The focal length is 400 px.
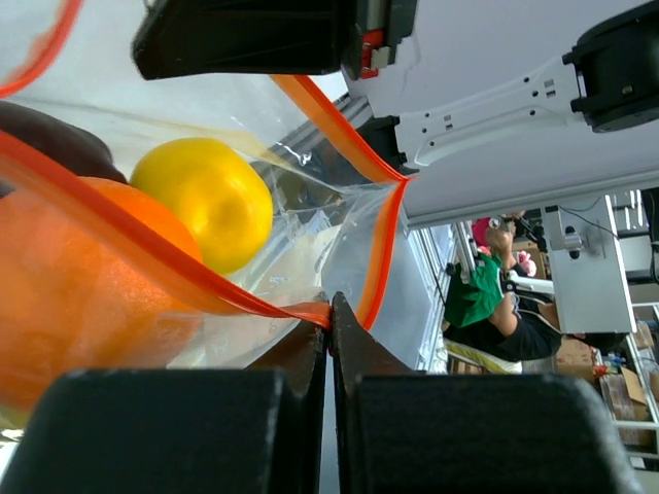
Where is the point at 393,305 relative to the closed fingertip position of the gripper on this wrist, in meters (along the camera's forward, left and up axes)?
(0.642, -0.121, -0.090)

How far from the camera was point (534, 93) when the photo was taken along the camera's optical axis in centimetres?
40.8

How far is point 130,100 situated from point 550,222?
0.992 m

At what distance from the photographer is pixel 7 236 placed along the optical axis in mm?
124

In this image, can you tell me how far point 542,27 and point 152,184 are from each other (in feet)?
2.387

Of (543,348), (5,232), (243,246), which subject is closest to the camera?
(5,232)

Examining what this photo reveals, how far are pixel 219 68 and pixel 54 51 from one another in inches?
8.31

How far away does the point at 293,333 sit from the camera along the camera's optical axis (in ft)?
0.329

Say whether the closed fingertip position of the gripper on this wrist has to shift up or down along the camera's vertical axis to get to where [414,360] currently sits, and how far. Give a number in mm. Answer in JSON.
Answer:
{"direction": "down", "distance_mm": 214}

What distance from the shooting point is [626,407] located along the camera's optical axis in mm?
3656

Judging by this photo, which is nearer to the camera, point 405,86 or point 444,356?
point 405,86

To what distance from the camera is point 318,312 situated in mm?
122

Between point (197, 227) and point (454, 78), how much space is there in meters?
0.711

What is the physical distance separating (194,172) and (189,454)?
193mm

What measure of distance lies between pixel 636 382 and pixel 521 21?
432.8 centimetres

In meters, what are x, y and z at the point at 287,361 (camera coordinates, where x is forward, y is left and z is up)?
(0.085, 0.010, -0.024)

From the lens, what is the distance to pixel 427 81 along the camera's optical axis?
2.551 feet

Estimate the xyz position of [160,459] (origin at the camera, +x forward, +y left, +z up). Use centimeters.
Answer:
(2.9, 1.3, -1.5)

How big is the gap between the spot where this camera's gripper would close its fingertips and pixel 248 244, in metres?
0.079

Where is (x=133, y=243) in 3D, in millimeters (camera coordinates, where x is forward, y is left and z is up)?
(135, 67, 2)

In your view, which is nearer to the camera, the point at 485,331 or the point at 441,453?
the point at 441,453

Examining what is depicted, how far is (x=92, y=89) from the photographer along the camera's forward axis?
0.311 m

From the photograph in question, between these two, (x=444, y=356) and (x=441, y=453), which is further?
(x=444, y=356)

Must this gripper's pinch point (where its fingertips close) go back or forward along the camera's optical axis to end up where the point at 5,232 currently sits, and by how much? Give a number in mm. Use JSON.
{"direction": "back", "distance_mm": 25}

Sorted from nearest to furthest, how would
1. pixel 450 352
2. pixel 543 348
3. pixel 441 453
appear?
pixel 441 453
pixel 543 348
pixel 450 352

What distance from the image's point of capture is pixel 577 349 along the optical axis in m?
4.051

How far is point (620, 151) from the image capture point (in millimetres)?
722
